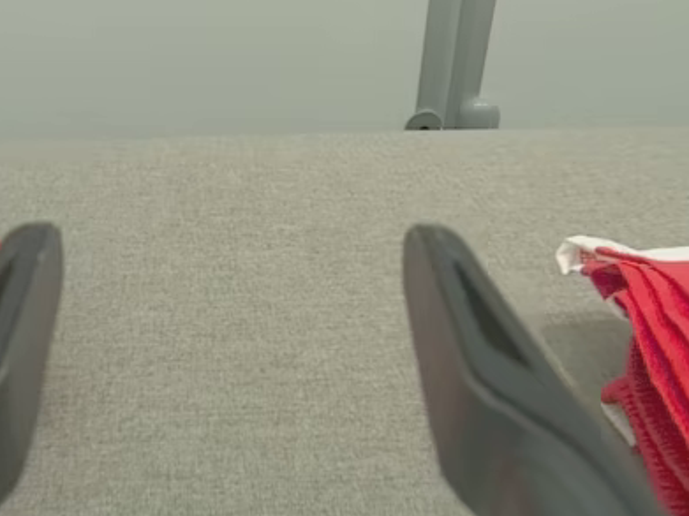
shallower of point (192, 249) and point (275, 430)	point (275, 430)
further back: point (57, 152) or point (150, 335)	point (57, 152)
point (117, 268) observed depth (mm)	369
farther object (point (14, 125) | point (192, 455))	point (14, 125)
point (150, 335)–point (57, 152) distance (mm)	180
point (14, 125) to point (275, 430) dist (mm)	570
